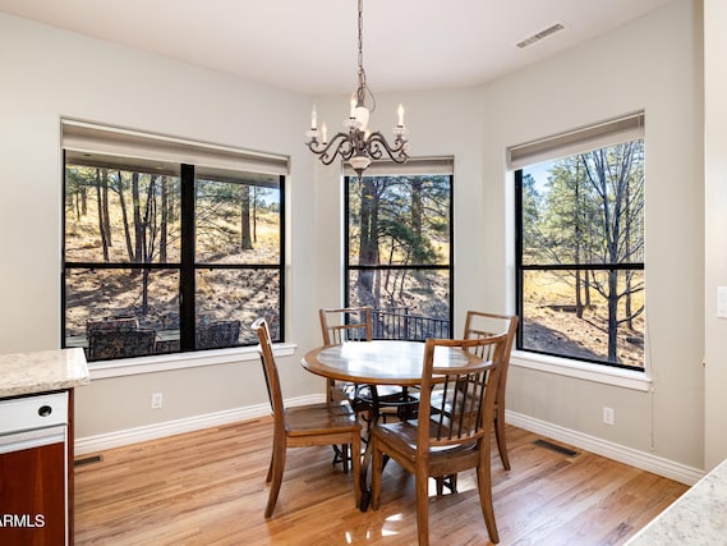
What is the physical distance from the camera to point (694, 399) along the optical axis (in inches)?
98.8

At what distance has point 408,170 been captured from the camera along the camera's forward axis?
154 inches

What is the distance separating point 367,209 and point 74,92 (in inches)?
97.6

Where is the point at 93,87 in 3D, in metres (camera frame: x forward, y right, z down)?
(2.95, -1.96, -1.34)

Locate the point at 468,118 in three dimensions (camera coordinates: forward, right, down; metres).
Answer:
(3.78, 0.97, -1.43)

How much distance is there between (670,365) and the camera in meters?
2.63

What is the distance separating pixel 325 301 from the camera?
13.1 feet

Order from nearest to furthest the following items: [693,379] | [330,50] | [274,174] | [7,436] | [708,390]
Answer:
[7,436] < [708,390] < [693,379] < [330,50] < [274,174]

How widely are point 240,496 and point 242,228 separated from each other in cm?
223

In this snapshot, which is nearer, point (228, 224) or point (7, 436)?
point (7, 436)

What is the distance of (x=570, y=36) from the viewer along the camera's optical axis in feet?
9.64

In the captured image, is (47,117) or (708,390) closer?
(708,390)

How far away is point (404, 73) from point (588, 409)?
3.04 meters

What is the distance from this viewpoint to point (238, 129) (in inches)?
141

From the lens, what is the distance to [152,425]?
10.4 ft

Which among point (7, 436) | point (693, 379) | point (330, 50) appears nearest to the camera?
point (7, 436)

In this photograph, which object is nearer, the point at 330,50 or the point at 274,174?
the point at 330,50

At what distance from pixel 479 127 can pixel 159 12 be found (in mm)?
2666

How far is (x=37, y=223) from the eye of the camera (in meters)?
2.76

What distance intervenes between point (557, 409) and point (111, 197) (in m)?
3.86

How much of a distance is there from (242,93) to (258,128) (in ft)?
1.02

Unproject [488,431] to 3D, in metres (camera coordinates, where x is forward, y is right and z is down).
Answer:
(2.01, 0.61, 0.78)

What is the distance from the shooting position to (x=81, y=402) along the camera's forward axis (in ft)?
9.59
